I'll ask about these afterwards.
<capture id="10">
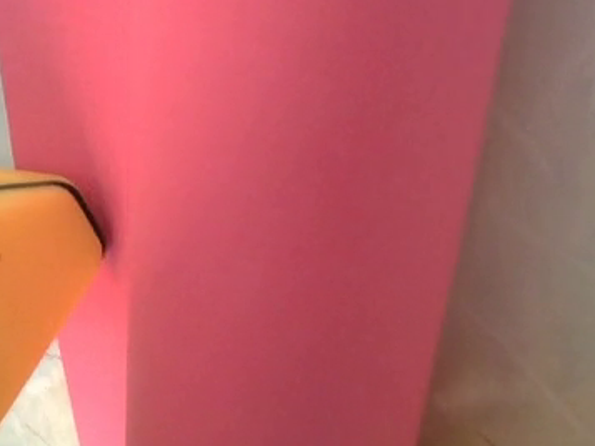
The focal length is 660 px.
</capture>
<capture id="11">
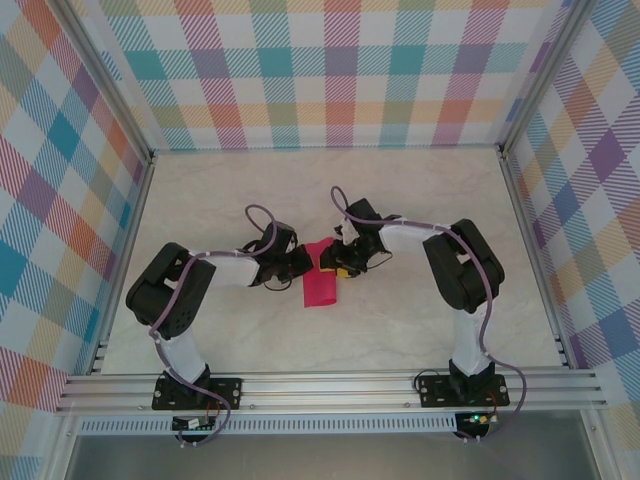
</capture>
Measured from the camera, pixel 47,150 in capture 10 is 11.1 cm away.
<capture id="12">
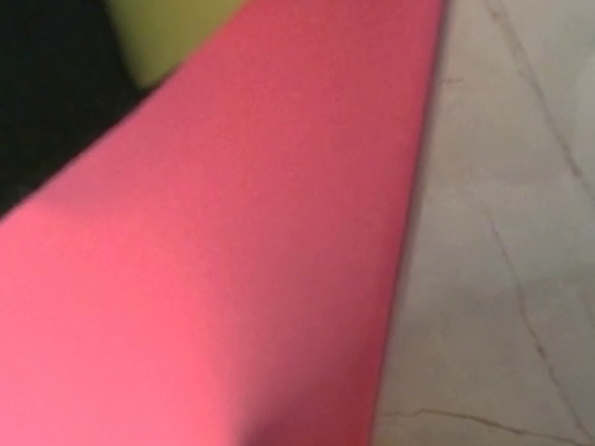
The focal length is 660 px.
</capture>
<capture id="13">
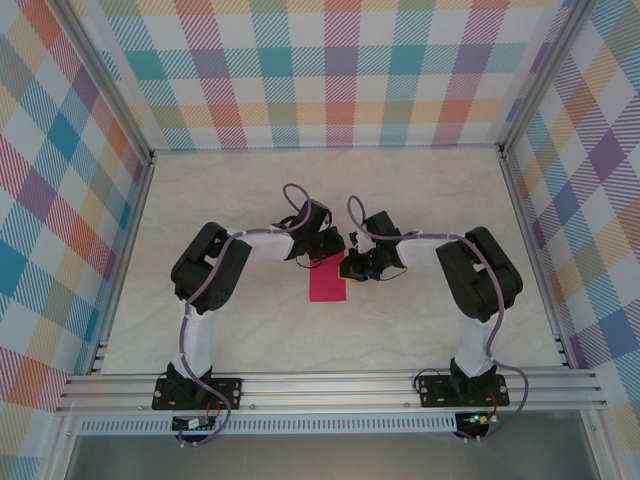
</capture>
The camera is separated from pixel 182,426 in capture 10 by 7.2 cm.
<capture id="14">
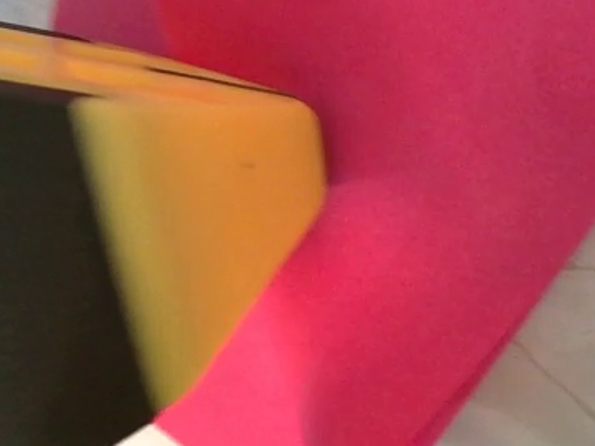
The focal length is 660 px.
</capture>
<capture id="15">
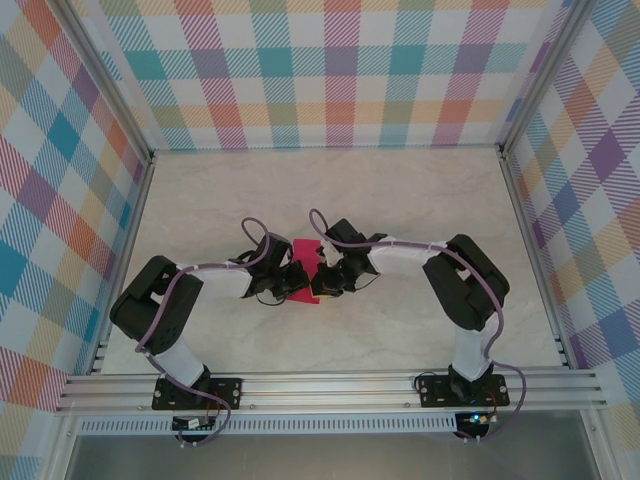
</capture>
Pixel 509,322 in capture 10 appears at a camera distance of 7.2 cm.
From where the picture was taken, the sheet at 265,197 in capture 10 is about 6.1 cm away.
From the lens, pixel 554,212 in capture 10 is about 6.5 cm away.
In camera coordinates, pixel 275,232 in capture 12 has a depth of 7.7 cm.
